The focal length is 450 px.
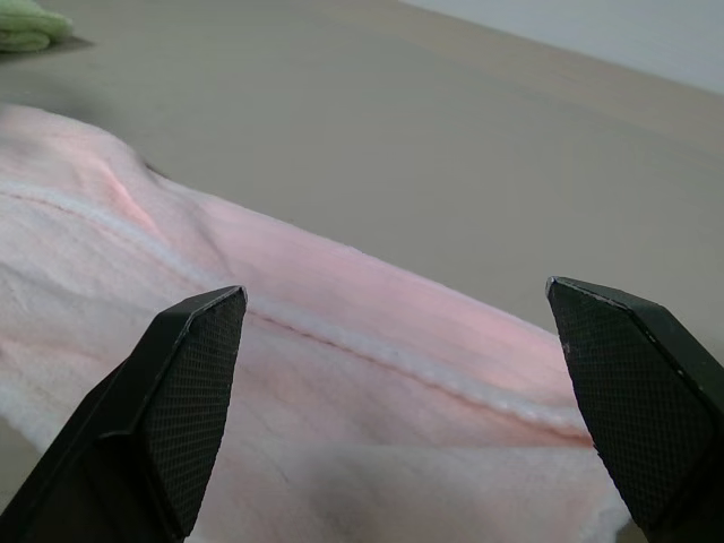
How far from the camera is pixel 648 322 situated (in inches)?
2.85

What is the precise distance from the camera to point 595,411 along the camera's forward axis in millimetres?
84

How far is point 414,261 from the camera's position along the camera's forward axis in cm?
25.5

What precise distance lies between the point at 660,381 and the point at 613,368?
0.038ft

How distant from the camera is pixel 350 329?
8.27 inches

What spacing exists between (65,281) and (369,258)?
15.7 centimetres

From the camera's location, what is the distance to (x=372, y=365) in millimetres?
195

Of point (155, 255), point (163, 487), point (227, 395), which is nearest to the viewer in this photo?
point (163, 487)

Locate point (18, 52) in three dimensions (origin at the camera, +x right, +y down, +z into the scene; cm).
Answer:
(-34.7, -22.4, 45.4)

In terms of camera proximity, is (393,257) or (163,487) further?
(393,257)

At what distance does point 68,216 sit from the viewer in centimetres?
25.8

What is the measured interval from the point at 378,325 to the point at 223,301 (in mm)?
131

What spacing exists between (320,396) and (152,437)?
12.6cm

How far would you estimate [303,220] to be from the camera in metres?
0.275

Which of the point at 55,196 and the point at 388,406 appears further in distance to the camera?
the point at 55,196

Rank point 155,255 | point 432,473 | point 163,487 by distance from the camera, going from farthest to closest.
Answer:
point 155,255, point 432,473, point 163,487

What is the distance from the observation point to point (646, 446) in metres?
0.069

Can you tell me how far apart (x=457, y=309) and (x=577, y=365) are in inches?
5.33

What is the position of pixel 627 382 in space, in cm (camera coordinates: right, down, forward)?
(4.5, 1.9, 7.4)

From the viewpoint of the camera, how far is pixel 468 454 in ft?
0.529

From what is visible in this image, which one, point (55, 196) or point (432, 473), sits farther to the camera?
point (55, 196)

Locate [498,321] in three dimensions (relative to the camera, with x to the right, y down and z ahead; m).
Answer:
(0.070, 0.025, 0.221)

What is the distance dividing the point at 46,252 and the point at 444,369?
0.703 feet
